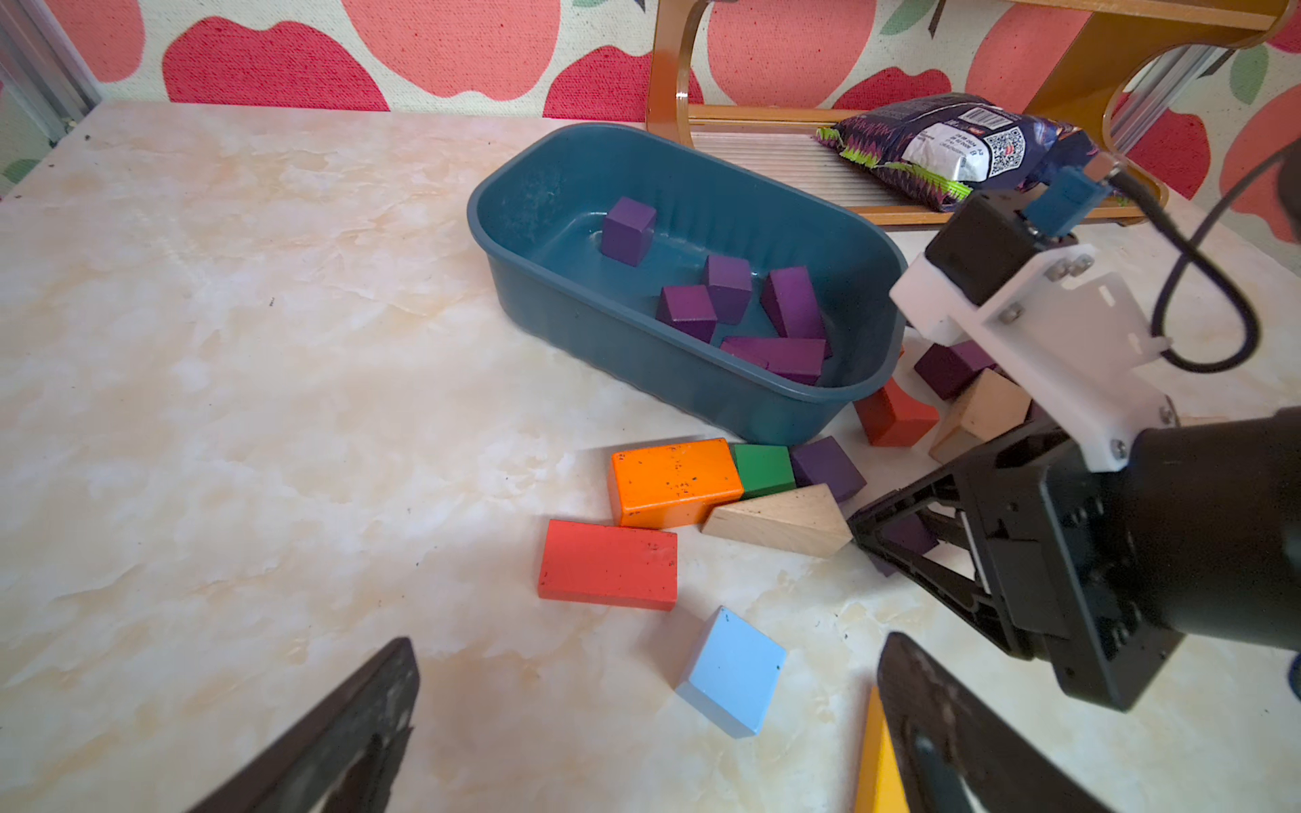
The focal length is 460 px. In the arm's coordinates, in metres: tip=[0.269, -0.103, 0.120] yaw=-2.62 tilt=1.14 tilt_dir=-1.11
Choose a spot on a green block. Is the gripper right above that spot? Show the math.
Green block: at (761, 461)
Where the gripper would land: (608, 713)
Error right in the image ≈ 0.075 m
Error up in the image ≈ 0.102 m
Image right, in the arm's axes = (cos(yaw), sin(yaw)) = (cos(-2.62), sin(-2.62)) = (-0.867, -0.498)
Image up, in the arm's axes = (-sin(yaw), cos(yaw)) = (0.498, -0.867)
Move = error right * image right + error up * image up = 0.075 * (-0.867, -0.498) + 0.102 * (0.498, -0.867) = (-0.014, -0.126) m
Goal = tip + move = (0.269, -0.103) + (-0.014, -0.126) = (0.255, -0.229) m
Length of the move = sqrt((-0.014)^2 + (-0.126)^2) = 0.127 m
Lined up (within 0.02 m)? 0.127 >= 0.02, so no
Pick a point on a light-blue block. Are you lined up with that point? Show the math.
Light-blue block: at (734, 667)
Where the gripper would land: (608, 713)
Error right in the image ≈ 0.045 m
Error up in the image ≈ 0.011 m
Image right, in the arm's axes = (cos(yaw), sin(yaw)) = (cos(-2.62), sin(-2.62)) = (-0.867, -0.498)
Image up, in the arm's axes = (-sin(yaw), cos(yaw)) = (0.498, -0.867)
Move = error right * image right + error up * image up = 0.045 * (-0.867, -0.498) + 0.011 * (0.498, -0.867) = (-0.034, -0.032) m
Goal = tip + move = (0.269, -0.103) + (-0.034, -0.032) = (0.235, -0.135) m
Length of the move = sqrt((-0.034)^2 + (-0.032)^2) = 0.047 m
Lined up (within 0.02 m)? 0.047 >= 0.02, so no
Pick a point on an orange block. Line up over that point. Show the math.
Orange block: at (666, 481)
Where the gripper would land: (608, 713)
Error right in the image ≈ 0.021 m
Error up in the image ≈ 0.081 m
Image right, in the arm's axes = (cos(yaw), sin(yaw)) = (cos(-2.62), sin(-2.62)) = (-0.867, -0.498)
Image up, in the arm's axes = (-sin(yaw), cos(yaw)) = (0.498, -0.867)
Move = error right * image right + error up * image up = 0.021 * (-0.867, -0.498) + 0.081 * (0.498, -0.867) = (0.022, -0.081) m
Goal = tip + move = (0.269, -0.103) + (0.022, -0.081) = (0.291, -0.184) m
Length of the move = sqrt(0.022^2 + (-0.081)^2) = 0.084 m
Lined up already (within 0.02 m)? 0.084 >= 0.02, so no
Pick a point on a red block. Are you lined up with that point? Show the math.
Red block: at (603, 566)
Where the gripper would land: (608, 713)
Error right in the image ≈ -0.005 m
Error up in the image ≈ 0.049 m
Image right, in the arm's axes = (cos(yaw), sin(yaw)) = (cos(-2.62), sin(-2.62)) = (-0.867, -0.498)
Image up, in the arm's axes = (-sin(yaw), cos(yaw)) = (0.498, -0.867)
Move = error right * image right + error up * image up = -0.005 * (-0.867, -0.498) + 0.049 * (0.498, -0.867) = (0.029, -0.040) m
Goal = tip + move = (0.269, -0.103) + (0.029, -0.040) = (0.298, -0.143) m
Length of the move = sqrt(0.029^2 + (-0.040)^2) = 0.049 m
Lined up (within 0.02 m)? 0.049 >= 0.02, so no
